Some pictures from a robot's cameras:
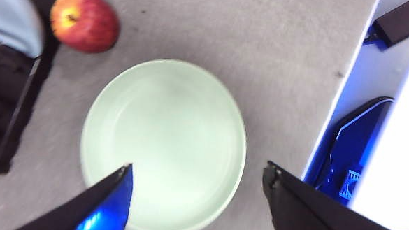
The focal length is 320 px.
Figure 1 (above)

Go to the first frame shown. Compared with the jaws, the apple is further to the left in the image.
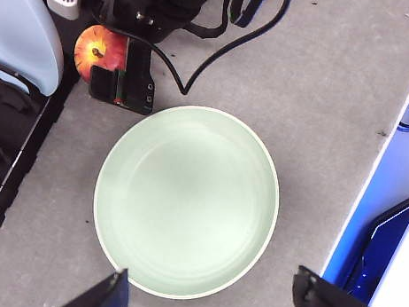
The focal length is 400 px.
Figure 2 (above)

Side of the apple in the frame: left.
